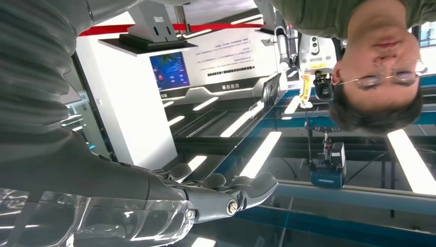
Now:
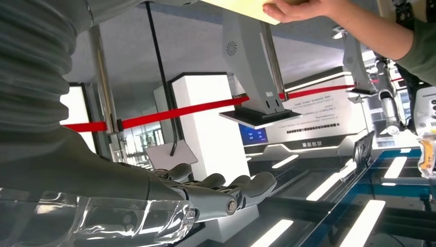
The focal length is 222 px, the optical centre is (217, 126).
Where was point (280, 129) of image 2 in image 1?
[202, 72]
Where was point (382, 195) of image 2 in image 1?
[282, 127]
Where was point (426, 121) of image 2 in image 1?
[307, 57]
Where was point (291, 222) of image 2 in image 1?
[205, 157]
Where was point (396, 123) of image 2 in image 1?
[287, 60]
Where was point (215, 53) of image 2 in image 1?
out of view
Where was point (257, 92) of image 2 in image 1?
[143, 15]
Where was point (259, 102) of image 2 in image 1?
[145, 28]
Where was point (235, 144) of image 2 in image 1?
[150, 88]
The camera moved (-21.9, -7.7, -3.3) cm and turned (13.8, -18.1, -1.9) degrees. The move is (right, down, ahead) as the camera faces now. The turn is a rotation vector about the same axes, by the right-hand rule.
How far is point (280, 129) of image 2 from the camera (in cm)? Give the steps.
Match in image 1: (202, 72)
Lens distortion: small
With the camera's turn undone = (202, 72) rotated by (-13.8, 18.1, 1.9) degrees = (274, 127)
Parallax in x = 274 - 280 = -6 px, too small to triangulate
Depth ~ 655.6 cm
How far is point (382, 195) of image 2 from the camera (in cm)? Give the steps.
Match in image 1: (282, 127)
Lens distortion: small
With the camera's turn undone = (282, 127) rotated by (-13.8, 18.1, 1.9) degrees = (373, 191)
Parallax in x = 373 - 382 = -9 px, too small to triangulate
Depth ~ 322.4 cm
